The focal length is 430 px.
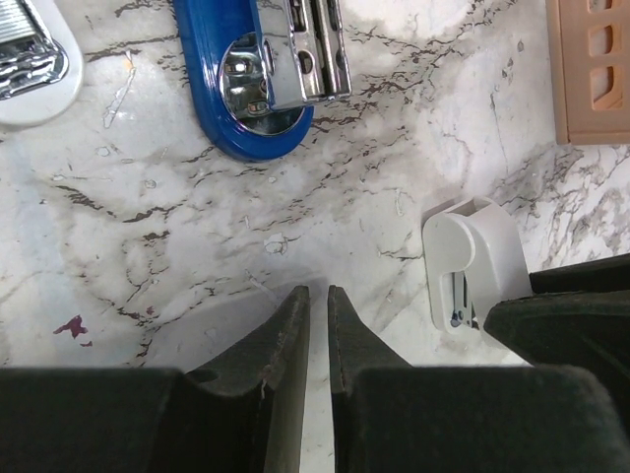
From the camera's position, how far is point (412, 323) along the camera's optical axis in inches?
7.57

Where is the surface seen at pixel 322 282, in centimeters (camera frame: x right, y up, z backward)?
(0.3, -1.7, -15.8)

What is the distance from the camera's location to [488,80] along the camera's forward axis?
0.198 meters

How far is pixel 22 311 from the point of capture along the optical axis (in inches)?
4.18

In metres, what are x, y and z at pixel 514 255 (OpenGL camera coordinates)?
(0.082, -0.008, -0.170)

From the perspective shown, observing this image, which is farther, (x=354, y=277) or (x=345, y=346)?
(x=354, y=277)

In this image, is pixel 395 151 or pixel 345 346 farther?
pixel 395 151

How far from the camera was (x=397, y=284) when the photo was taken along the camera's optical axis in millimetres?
182

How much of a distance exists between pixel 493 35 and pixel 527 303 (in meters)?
0.125

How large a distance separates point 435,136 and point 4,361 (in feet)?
0.541

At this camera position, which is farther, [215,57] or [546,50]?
[546,50]

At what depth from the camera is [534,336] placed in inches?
6.00

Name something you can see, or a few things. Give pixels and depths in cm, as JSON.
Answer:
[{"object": "ribbed chrome plate", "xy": [1, 54], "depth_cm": 8.5}]

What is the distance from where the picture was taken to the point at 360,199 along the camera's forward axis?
0.534 ft

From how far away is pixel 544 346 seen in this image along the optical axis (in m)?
0.150

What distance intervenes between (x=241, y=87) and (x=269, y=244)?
50 millimetres

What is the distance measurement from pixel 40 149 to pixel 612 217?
0.360 meters

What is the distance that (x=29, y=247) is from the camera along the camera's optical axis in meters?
0.105
